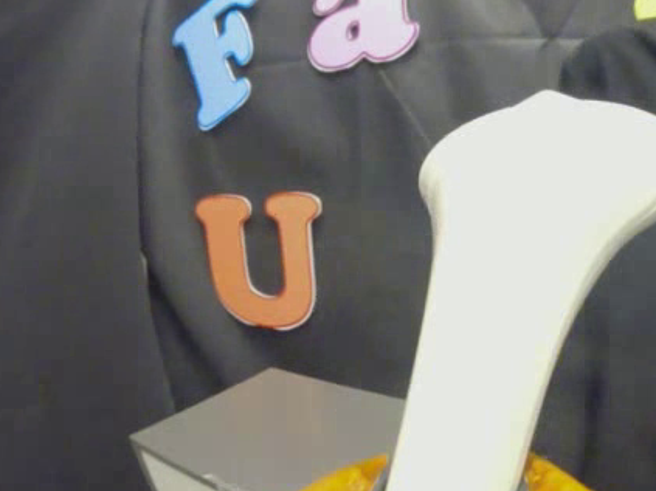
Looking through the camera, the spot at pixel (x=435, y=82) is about 74.1 cm away.
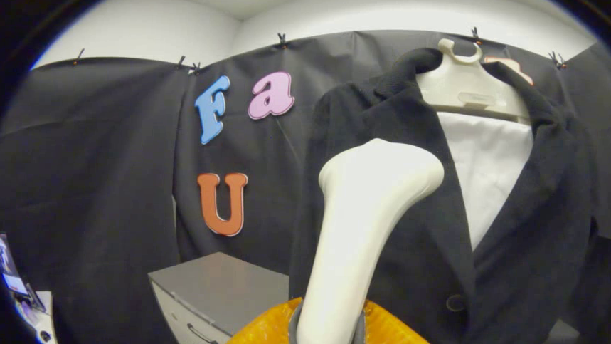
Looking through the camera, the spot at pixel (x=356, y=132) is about 24.9 cm away.
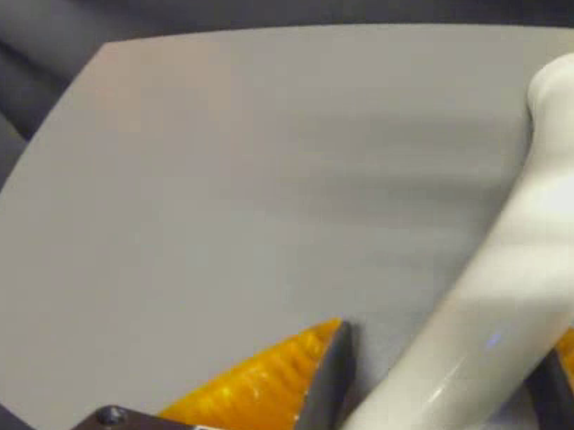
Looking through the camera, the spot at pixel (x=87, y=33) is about 50.2 cm away.
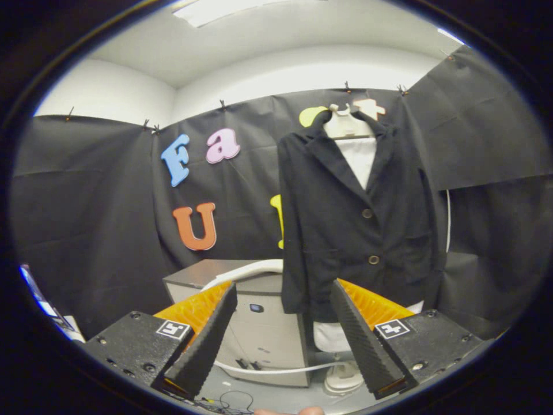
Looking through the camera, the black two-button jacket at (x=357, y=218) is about 40.1 cm away.
